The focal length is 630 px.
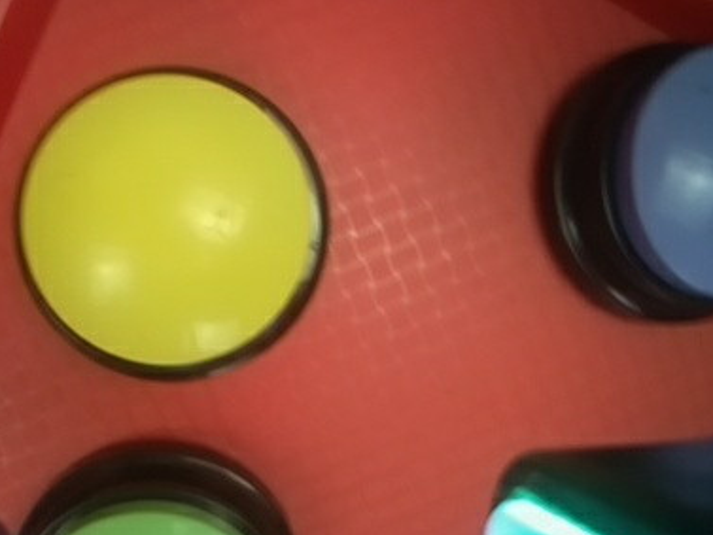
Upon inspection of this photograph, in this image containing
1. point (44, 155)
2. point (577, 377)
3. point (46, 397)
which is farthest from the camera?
point (577, 377)

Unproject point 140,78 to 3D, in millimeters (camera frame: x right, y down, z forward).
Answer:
(-50, -45, 145)

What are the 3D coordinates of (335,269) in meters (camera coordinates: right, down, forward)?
(-0.006, 0.000, 0.189)

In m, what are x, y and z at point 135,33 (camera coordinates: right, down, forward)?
(-0.062, -0.067, 0.175)

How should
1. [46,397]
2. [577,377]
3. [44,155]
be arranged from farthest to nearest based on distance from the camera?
1. [577,377]
2. [46,397]
3. [44,155]

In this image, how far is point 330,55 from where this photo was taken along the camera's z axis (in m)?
0.187

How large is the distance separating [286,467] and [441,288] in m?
0.073

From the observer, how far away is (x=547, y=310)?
0.204 meters

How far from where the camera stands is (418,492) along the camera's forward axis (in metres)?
0.196

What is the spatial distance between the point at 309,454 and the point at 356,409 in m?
0.020

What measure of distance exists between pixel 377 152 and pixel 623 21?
0.089 meters

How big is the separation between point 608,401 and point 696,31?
0.396ft

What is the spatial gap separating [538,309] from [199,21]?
0.438 feet

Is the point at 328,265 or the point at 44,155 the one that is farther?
the point at 328,265

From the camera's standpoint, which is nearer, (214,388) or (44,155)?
(44,155)

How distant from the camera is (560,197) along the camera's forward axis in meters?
0.193

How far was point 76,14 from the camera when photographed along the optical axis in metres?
0.171

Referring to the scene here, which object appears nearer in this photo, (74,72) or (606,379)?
(74,72)

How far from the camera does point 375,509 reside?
0.193 m

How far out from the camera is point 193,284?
145 mm

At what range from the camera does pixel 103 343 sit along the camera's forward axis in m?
0.142

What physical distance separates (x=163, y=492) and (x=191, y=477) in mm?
10

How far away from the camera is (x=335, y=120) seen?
18.8 centimetres
